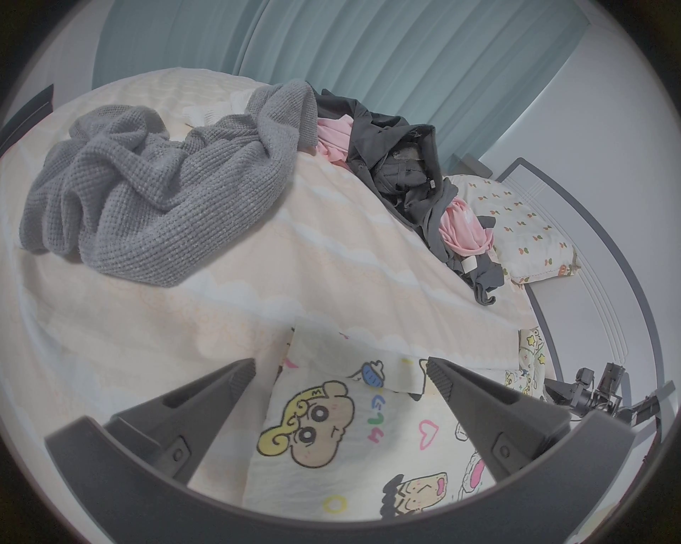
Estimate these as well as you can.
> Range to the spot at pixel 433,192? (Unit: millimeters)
219 mm.
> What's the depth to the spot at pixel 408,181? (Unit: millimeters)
225 mm.
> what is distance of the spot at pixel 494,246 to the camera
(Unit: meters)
0.515 m.
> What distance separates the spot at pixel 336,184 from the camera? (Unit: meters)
0.224 m.
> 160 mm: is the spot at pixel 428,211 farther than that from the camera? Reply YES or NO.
YES.
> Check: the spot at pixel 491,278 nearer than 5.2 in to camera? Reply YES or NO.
NO.
